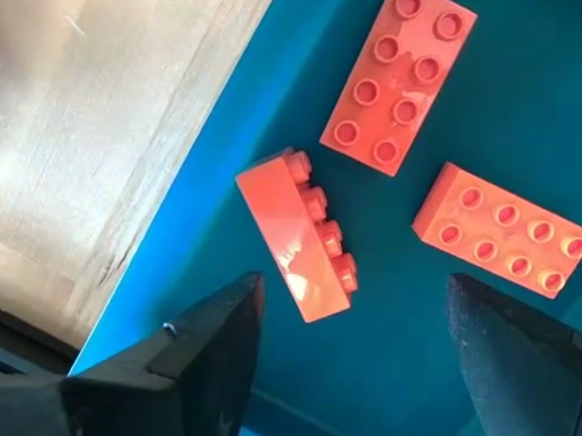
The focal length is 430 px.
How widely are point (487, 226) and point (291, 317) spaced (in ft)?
0.327

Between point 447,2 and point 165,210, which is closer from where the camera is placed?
point 447,2

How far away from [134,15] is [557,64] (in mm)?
170

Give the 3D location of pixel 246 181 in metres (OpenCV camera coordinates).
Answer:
(-0.016, -0.013, 0.159)

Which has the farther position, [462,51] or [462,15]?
[462,51]

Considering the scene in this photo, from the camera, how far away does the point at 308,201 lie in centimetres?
16.3

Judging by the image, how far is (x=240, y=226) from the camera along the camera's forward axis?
0.198 m

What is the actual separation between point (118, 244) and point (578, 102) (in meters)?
0.210

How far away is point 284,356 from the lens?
21.7 centimetres

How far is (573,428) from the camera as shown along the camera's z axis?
2.32 inches

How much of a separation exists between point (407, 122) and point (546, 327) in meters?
0.098

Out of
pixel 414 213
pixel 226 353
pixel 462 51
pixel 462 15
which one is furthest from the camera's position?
pixel 414 213

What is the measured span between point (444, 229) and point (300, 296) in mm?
62

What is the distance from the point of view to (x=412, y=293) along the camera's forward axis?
20.0 cm

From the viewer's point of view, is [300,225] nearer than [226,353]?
No

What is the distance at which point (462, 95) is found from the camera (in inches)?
6.79

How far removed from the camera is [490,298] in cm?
8.6

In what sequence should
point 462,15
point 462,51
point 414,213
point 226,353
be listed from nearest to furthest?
point 226,353, point 462,15, point 462,51, point 414,213

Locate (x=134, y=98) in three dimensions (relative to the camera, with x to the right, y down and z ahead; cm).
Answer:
(-6.5, -5.0, 18.5)

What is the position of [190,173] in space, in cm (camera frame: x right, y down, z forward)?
(-4.3, -1.9, 19.1)

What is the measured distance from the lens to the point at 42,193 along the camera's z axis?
202mm

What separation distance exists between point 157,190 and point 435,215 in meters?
0.120

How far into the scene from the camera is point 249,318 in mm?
92
